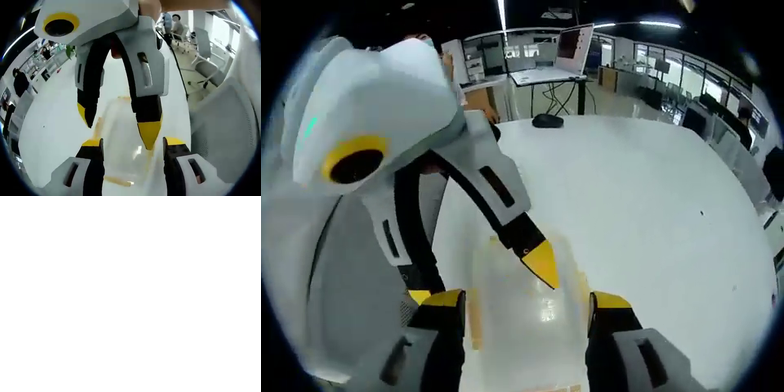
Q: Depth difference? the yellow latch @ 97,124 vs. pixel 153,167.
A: 0.086 m.
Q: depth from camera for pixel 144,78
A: 0.064 m.
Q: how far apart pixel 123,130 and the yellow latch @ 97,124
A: 0.080 m.
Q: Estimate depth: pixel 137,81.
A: 0.064 m.
